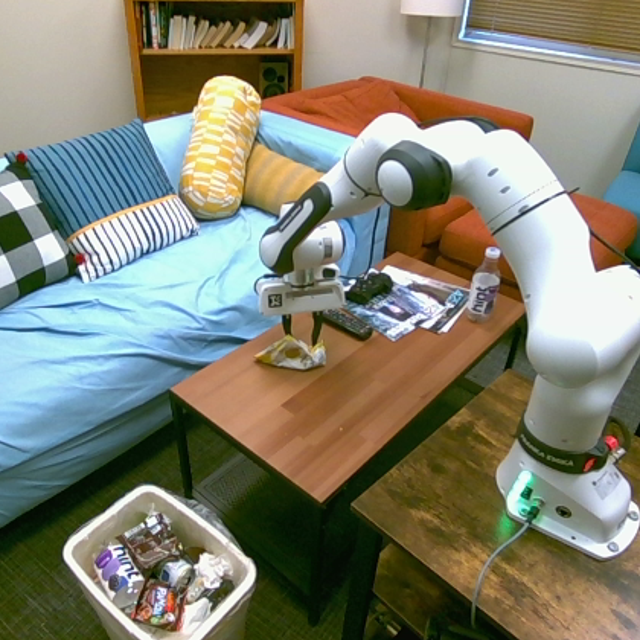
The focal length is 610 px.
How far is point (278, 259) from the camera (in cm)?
118.2
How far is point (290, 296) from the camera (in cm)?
136.5
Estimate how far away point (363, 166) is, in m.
1.004
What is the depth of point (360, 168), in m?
1.010
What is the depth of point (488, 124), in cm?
91.4
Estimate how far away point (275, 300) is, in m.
1.360
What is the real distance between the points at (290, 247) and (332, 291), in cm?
25.5
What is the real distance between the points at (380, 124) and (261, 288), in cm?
49.6
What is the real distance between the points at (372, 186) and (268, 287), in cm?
40.7
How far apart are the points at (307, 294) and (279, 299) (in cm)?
6.3
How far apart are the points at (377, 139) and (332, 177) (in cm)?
11.7
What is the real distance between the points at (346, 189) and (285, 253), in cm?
19.0
